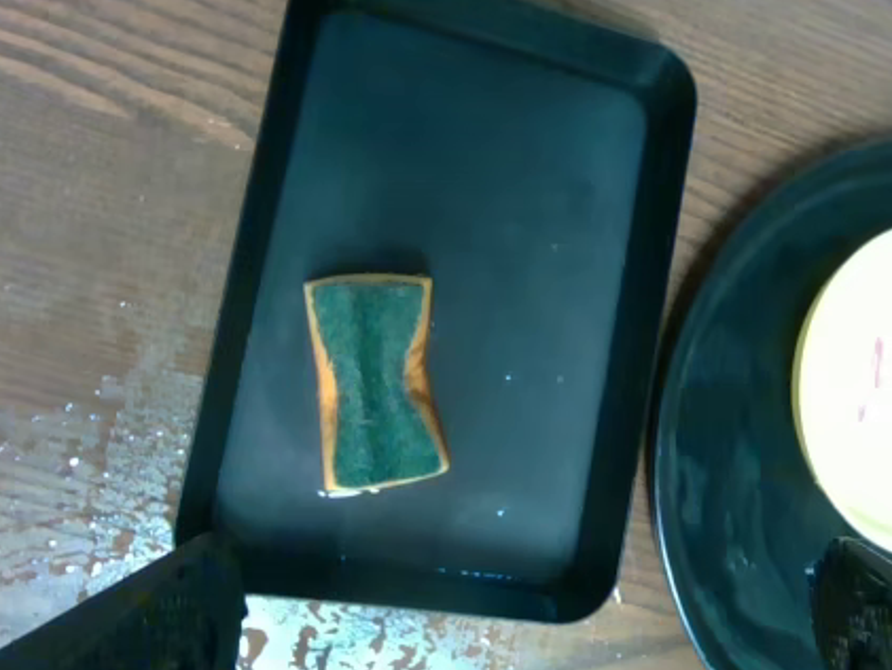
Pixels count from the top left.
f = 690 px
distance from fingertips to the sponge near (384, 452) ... 208 millimeters
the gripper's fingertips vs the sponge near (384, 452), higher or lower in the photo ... lower
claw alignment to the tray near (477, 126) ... 25 millimeters left; 13 millimeters up
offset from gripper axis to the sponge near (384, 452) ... 61 millimeters left; 104 millimeters down
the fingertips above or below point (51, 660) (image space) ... above
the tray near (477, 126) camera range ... 337 millimeters
